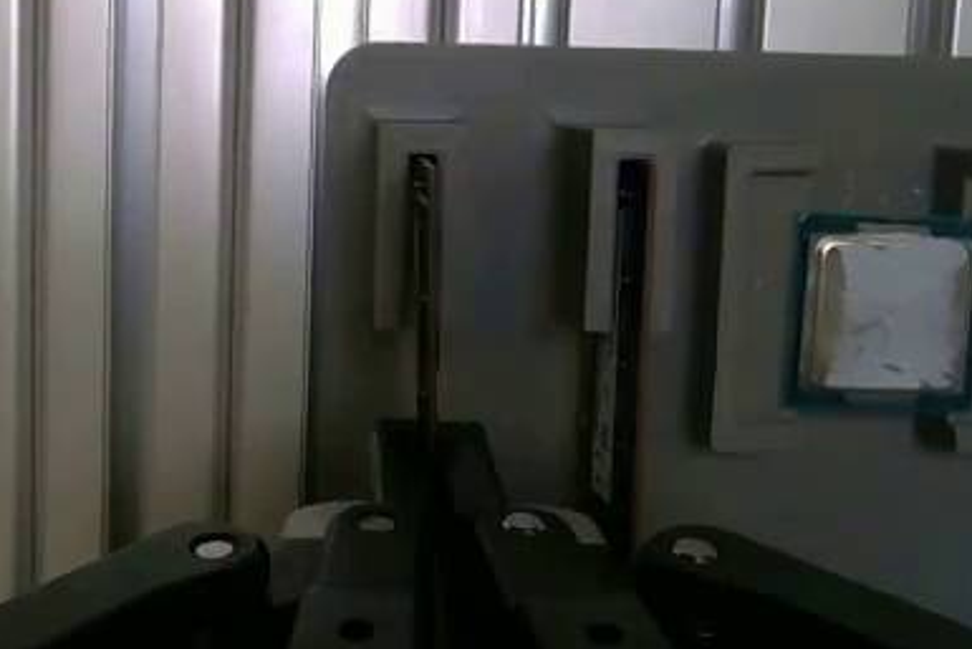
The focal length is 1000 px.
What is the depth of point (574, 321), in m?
0.191
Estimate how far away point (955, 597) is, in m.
0.200
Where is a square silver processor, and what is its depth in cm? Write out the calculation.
Pixel: (889, 296)
Endpoints: (881, 395), (895, 229)
Apparent size = √((895 - 881)² + (395 - 229)²) = 167 px
Actual size ≈ 3.1 cm
Depth = focal length × actual size / apparent size = 1000 × 3.1 / 167 = 18.6 cm
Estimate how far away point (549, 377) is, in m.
0.193
